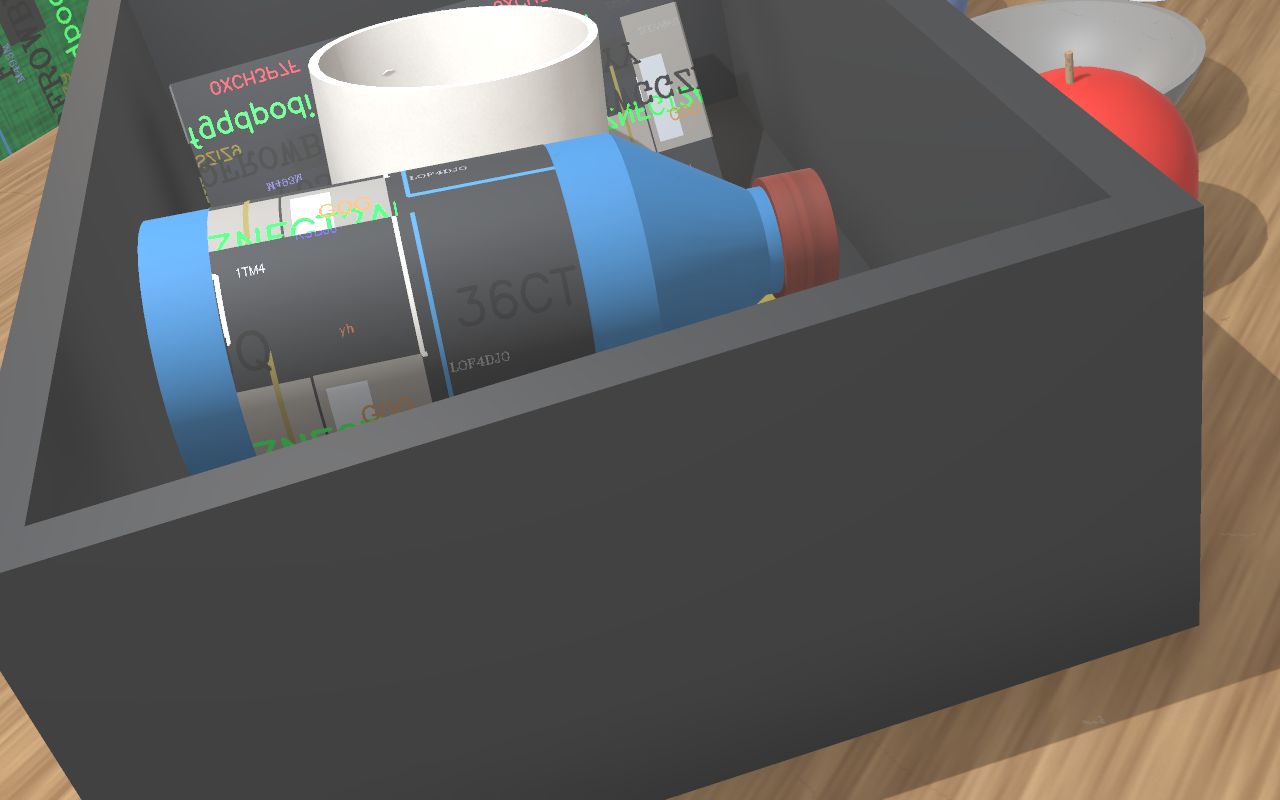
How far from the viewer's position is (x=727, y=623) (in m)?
0.342

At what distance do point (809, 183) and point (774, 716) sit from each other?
4.98 inches

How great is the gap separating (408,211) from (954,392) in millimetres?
124

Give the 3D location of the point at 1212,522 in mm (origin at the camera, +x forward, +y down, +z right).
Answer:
(407, 33, 153)

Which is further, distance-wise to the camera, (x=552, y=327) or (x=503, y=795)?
(x=503, y=795)

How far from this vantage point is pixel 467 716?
339mm

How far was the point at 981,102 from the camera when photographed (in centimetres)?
37.9

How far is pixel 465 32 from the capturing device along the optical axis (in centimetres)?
51.3

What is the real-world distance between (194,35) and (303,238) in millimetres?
320

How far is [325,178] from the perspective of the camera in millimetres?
557

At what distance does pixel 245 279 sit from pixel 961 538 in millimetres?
168

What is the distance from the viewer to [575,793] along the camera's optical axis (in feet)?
1.180

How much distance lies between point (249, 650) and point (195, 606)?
0.053 feet

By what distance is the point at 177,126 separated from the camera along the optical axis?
620 mm

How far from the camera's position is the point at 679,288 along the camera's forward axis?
33.7 centimetres

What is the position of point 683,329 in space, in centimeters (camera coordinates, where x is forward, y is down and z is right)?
(31.2, -1.5, 0.9)

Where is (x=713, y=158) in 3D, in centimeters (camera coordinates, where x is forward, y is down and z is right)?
(57.3, -9.1, 2.8)

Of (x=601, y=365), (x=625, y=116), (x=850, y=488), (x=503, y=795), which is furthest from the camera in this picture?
(x=625, y=116)

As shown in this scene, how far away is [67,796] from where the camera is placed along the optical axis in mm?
411

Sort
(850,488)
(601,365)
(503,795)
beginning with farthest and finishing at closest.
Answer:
1. (503,795)
2. (850,488)
3. (601,365)

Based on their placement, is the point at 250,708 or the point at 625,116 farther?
the point at 625,116

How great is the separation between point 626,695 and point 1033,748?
0.098m
